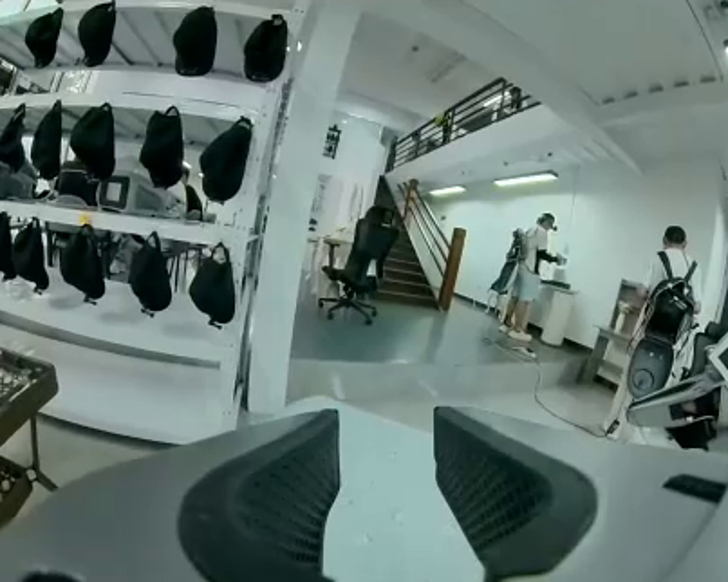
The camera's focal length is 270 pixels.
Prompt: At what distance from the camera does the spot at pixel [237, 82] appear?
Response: ~4.0 feet

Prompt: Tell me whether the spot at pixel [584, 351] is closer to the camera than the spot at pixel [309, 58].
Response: no

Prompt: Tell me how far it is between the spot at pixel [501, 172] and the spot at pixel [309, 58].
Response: ~13.6 feet

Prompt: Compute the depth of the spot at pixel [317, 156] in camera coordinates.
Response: ~4.3 feet

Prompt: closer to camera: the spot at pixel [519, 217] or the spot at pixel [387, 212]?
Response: the spot at pixel [387, 212]

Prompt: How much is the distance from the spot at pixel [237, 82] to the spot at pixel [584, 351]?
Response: ~14.3 feet

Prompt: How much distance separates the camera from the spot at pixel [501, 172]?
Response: ~13.8 feet

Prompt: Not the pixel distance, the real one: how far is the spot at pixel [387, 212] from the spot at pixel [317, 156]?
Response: ~4.0 feet

